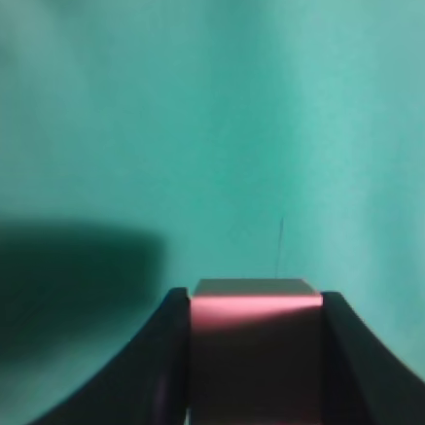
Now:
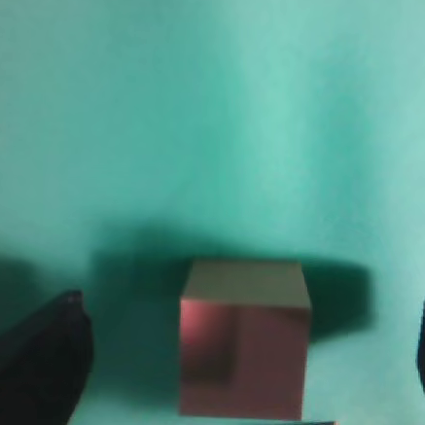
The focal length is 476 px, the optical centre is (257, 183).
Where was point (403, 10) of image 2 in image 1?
[405, 34]
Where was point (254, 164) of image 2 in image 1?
[303, 148]
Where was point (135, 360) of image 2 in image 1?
hidden
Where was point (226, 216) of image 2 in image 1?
[284, 187]
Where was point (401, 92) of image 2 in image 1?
[408, 92]
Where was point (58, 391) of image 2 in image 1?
on the gripper
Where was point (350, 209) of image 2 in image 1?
[375, 179]
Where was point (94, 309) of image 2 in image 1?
on the gripper
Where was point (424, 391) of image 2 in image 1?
on the gripper
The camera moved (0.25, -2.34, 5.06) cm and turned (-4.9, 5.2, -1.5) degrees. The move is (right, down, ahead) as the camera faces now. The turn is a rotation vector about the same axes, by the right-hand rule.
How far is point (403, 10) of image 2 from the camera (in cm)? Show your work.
In image 1: (405, 34)
Lens distortion: small
Without the rotation = (405, 34) rotated by (4.9, -5.2, 1.5) degrees = (367, -4)
Parallax in x = 367 − 403 = -36 px
Pixels from centre = 367 − 257 = 110 px
Depth = (focal length × move right − pixels from centre × move ahead) / parallax = (476 × 0.25 − 110 × 5.06) / (-36) = (119 − 556.6) / (-36) = -437.6 / (-36) = 12.2 cm
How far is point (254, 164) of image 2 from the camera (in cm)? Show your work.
In image 1: (303, 148)
Lens distortion: small
Without the rotation = (303, 148) rotated by (4.9, -5.2, 1.5) degrees = (261, 108)
Parallax in y = 108 − 164 = -56 px
Pixels from centre = 108 − 183 = -75 px
Depth = (focal length × move down − pixels from centre × move ahead) / parallax = (476 × (-2.34) − (-75) × 5.06) / (-56) = (-1113.84 − (-379.5)) / (-56) = -734.34 / (-56) = 13.1 cm
